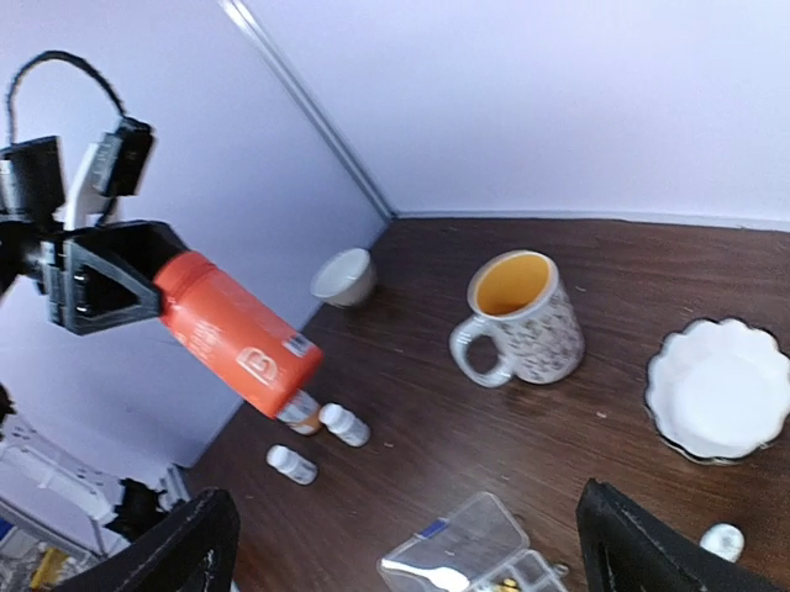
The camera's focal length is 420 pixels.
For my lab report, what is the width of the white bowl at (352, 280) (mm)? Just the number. 106
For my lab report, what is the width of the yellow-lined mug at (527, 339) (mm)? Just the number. 124
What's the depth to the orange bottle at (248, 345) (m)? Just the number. 0.220
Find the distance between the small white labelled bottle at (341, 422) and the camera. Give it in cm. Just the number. 48.7
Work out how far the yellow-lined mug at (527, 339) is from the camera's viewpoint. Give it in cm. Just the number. 37.7
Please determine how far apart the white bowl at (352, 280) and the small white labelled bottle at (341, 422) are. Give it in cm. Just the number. 26.4
